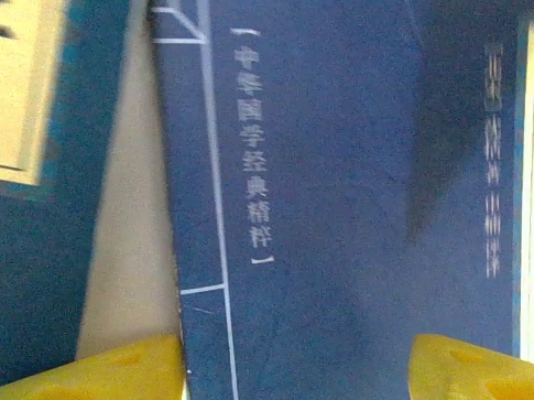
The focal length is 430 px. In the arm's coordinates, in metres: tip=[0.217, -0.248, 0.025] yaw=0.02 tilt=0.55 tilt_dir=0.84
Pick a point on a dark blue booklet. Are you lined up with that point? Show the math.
Dark blue booklet: at (403, 153)
Spot straight below the gripper: (294, 356)
Gap right in the image ≈ 0.027 m
Gap up in the image ≈ 0.043 m
Image right, in the arm's axes = (cos(yaw), sin(yaw)) = (cos(0.02), sin(0.02)) = (1.000, 0.020)
Image up, in the arm's axes = (-sin(yaw), cos(yaw)) = (-0.020, 1.000)
Move = gap right × image right + gap up × image up = 0.027 × (1.000, 0.020) + 0.043 × (-0.020, 1.000) = (0.026, 0.044) m
Target = tip + move = (0.217, -0.248) + (0.026, 0.044) = (0.243, -0.204) m
Distance to move = √(0.026² + 0.044²) = 0.051 m
Lined up (within 0.02 m)? 0.051 ≥ 0.02, so no
